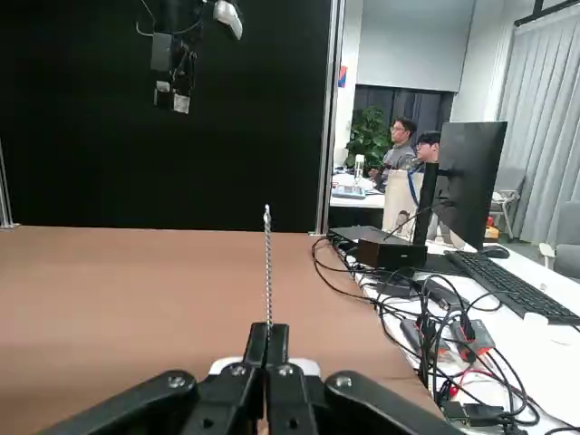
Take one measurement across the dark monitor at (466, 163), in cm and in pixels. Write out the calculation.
Actual size ≈ 31.2 cm
Endpoints: (453, 231), (475, 122)
Size in the image = √((475 - 453)² + (231 - 122)²) = 111 px
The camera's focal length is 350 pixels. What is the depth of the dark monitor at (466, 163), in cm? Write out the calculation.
Distance = focal length × actual size / size in the image = 350 × 31.2 / 111 = 98.4 cm
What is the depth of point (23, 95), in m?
1.15
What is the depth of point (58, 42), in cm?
112.0
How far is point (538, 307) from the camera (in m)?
0.84
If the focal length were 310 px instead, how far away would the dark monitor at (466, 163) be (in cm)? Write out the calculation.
Distance = focal length × actual size / size in the image = 310 × 31.2 / 111 = 87.1 cm
